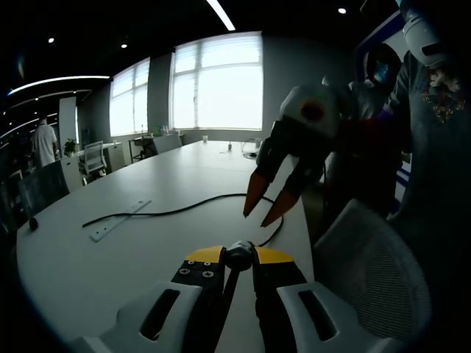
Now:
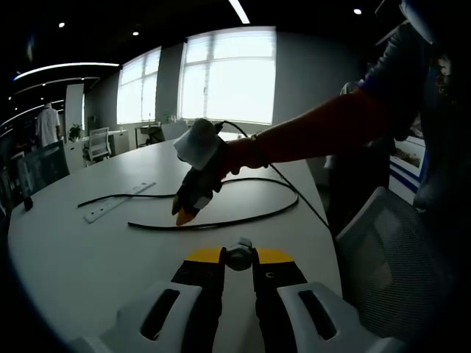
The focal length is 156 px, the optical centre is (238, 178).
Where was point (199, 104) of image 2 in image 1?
[190, 113]
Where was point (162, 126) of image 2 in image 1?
[154, 139]
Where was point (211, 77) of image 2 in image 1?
[200, 86]
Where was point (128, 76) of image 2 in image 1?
[119, 88]
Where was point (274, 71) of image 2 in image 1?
[262, 77]
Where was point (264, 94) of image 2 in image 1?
[253, 100]
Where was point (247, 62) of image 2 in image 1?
[235, 69]
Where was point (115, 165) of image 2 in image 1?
[112, 183]
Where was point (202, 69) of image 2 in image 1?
[191, 78]
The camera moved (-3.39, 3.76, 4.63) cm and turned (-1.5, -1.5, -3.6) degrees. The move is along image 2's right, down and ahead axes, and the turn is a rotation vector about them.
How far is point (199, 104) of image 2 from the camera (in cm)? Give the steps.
Same point in image 1: (190, 113)
Lens distortion: too large to triangulate
Depth: about 260.0 cm
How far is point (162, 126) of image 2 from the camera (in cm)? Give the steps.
Same point in image 1: (154, 139)
Lens distortion: too large to triangulate
Depth: about 138.9 cm
